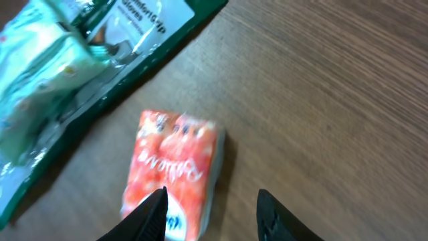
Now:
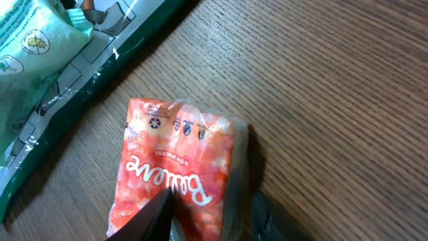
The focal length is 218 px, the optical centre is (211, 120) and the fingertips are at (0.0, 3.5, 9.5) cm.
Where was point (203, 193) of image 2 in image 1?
[195, 172]
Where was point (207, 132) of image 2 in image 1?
[200, 131]
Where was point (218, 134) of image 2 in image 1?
[207, 132]
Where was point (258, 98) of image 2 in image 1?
[229, 112]
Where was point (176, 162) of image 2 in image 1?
[176, 153]
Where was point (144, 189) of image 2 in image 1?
[150, 174]
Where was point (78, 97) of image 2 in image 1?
[91, 109]
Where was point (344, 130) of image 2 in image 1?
[282, 133]
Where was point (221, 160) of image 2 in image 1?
[208, 149]
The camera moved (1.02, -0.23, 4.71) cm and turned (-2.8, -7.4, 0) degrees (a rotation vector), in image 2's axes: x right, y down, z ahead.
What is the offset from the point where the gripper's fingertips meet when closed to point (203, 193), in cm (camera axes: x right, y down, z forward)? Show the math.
Same point in image 1: (195, 172)
Lens distortion: small
Corrected for the turn = (195, 172) rotated by (2.8, 7.4, 0) degrees = (223, 161)
Parallax in y = 161 - 193 = -32 px
Pixels from centre = 161 - 120 = 41 px
Depth = (focal length * move down - pixels from centre * move ahead) / parallax = (218 * (-0.23) - 41 * 4.71) / (-32) = (-50.14 - 193.11) / (-32) = -243.25 / (-32) = 7.6 cm
Right of the camera = (x - centre x) * depth / focal length = (203 - 211) * 7.6 / 218 = -0.3 cm
Down from the camera = (y - centre y) * depth / focal length = (193 - 120) * 7.6 / 218 = 2.5 cm
Offset = (right, down, depth) - fingertips = (-0.3, 2.5, 7.6) - (0.0, 3.5, 9.5) = (-0.3, -1.0, -1.9) cm
Between the fingers? maybe
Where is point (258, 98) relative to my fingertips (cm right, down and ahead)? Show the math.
Same point in image 1: (229, 112)
Lens distortion: small
Corrected for the turn = (229, 112) rotated by (2.8, 7.4, 0) degrees = (258, 101)
Parallax in y = 101 - 98 = 3 px, too small to triangulate
Depth by eye ~ 10.3 cm
Right of the camera = (x - centre x) * depth / focal length = (258 - 211) * 10.3 / 218 = 2.2 cm
Down from the camera = (y - centre y) * depth / focal length = (98 - 120) * 10.3 / 218 = -1.0 cm
Offset = (right, down, depth) - fingertips = (2.2, -1.0, 10.3) - (0.0, 3.5, 9.5) = (2.2, -4.5, 0.8) cm
Between the fingers? no
